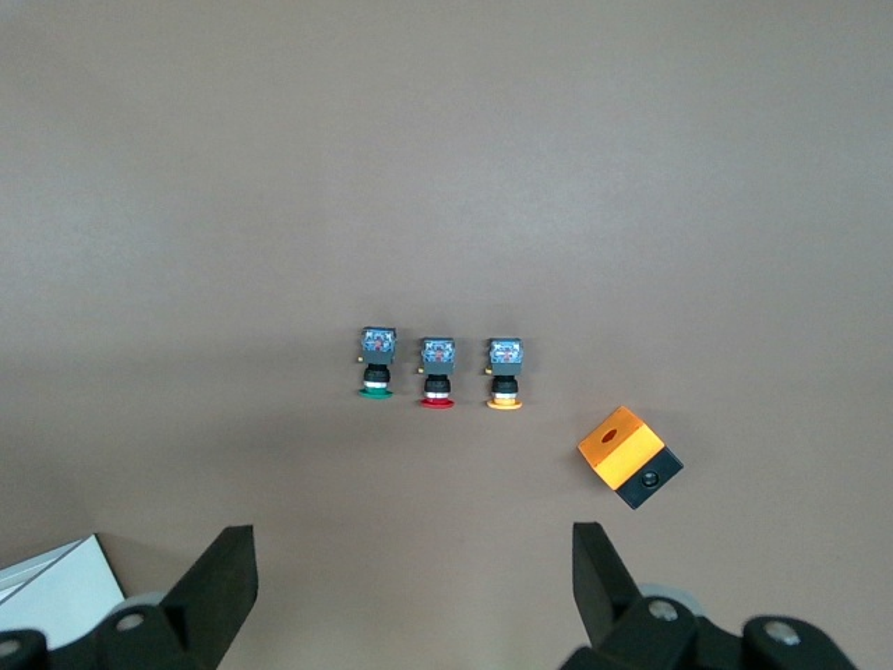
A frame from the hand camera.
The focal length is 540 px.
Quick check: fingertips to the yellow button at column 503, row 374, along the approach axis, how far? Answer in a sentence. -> Moving straight along its axis, the tool tip reaches the level of the yellow button at column 503, row 374 after 0.433 metres.
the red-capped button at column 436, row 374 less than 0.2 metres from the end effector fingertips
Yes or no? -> no
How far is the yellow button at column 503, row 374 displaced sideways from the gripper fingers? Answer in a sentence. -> Lining my fingers up with the yellow button at column 503, row 374 takes a sideways move of 0.073 metres right.
